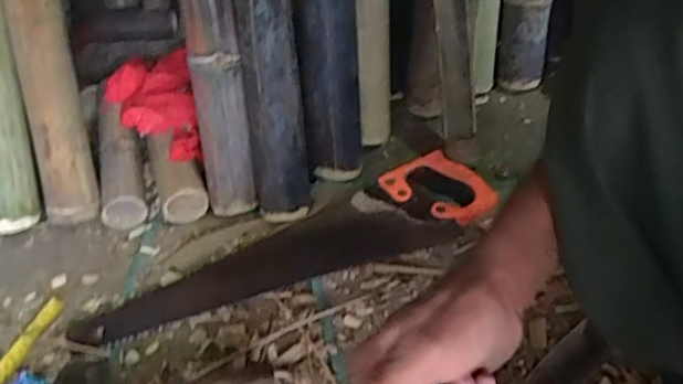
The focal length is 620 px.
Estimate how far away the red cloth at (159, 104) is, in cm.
86.0
